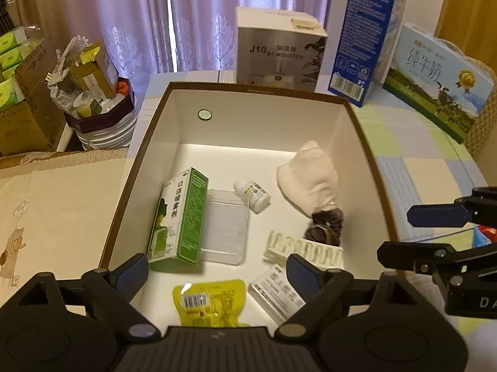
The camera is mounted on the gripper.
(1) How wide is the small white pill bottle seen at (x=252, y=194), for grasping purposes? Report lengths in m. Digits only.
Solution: 0.031
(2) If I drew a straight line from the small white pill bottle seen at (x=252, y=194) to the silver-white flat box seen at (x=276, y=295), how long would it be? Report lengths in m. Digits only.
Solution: 0.130
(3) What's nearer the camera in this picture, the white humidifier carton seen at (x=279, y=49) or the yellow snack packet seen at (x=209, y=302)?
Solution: yellow snack packet
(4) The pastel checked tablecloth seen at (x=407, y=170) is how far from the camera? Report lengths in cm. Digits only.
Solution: 37.8
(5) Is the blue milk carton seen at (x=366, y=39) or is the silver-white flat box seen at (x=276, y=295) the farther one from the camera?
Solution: blue milk carton
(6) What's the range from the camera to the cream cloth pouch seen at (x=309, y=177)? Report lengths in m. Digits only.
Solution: 0.319
